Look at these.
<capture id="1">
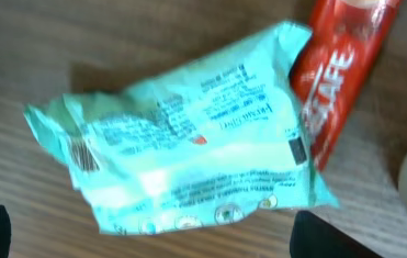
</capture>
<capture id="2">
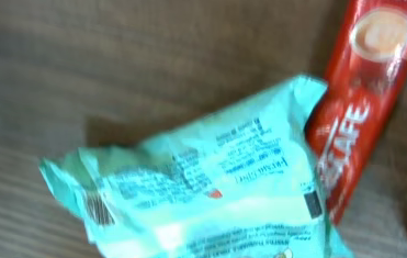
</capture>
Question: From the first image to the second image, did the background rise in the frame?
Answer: No.

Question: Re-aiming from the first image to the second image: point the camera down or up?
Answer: Up.

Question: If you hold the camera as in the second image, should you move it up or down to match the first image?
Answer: Down.

